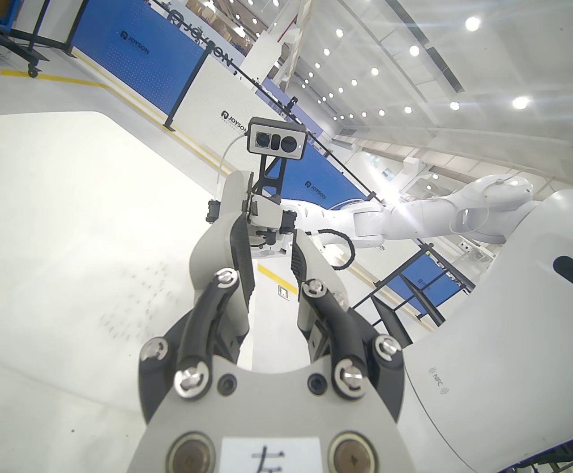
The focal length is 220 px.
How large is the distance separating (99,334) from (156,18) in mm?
3619

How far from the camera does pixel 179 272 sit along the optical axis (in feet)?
1.258

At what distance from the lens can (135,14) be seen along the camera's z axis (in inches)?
89.03

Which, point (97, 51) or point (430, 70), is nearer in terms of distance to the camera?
point (97, 51)

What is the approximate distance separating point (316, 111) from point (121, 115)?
6224 millimetres

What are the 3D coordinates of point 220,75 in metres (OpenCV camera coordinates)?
(-0.736, -2.046, 2.631)

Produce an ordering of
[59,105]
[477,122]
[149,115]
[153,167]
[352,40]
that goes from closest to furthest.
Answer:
[153,167]
[59,105]
[149,115]
[477,122]
[352,40]

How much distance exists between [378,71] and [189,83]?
212.56 inches

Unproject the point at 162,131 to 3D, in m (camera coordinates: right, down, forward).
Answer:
(-1.501, -1.367, 2.708)

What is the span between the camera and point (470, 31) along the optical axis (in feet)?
10.581

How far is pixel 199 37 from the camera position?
2.408 m

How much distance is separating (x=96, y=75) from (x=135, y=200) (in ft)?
11.322

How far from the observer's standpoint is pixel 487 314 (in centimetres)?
30.2

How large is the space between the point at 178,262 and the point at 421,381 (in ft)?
1.512

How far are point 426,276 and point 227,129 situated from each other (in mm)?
4275

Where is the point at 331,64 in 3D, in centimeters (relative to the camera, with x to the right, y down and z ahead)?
(161.4, -525.4, 628.7)

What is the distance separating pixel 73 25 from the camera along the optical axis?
85.67 inches

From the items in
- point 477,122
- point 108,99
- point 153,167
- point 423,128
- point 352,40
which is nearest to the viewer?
point 153,167

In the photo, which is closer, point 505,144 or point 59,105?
point 59,105

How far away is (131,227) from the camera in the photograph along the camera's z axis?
14.78 inches

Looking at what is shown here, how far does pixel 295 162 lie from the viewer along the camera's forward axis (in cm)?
320.1

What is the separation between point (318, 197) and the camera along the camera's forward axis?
3449 mm

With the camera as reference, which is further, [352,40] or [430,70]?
[352,40]
